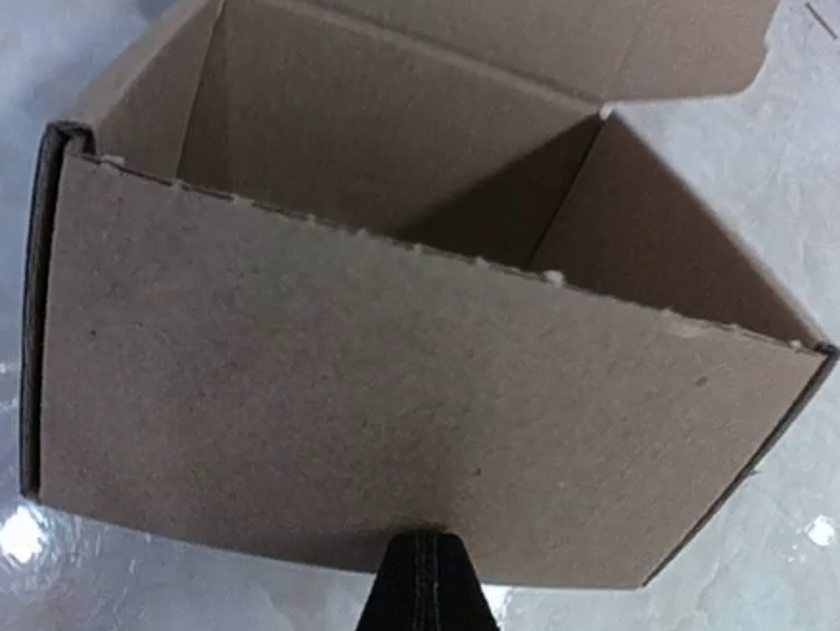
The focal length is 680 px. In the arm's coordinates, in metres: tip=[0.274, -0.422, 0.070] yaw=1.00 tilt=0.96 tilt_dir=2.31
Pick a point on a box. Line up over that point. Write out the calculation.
Box: pixel (367, 284)
Spot straight below the gripper: (327, 550)
Offset right in the picture ≈ -0.019 m (measured parallel to the ground, though from here the point appears right of the landing spot)
Offset up in the picture ≈ 0.029 m
Picture right, in the arm's axes = (cos(yaw), sin(yaw)) = (cos(1.00), sin(1.00)) = (0.540, 0.841)
Picture up, in the arm's axes = (-sin(yaw), cos(yaw)) = (-0.841, 0.540)
Move = offset right × picture right + offset up × picture up = -0.019 × (0.540, 0.841) + 0.029 × (-0.841, 0.540) = (-0.035, 0.000) m
New position = tip + move = (0.274, -0.422) + (-0.035, 0.000) = (0.239, -0.422) m
Distance to move = √((-0.035)² + 0.000²) = 0.035 m
Lined up to begin with (within 0.02 m)? 0.035 ≥ 0.02, so no
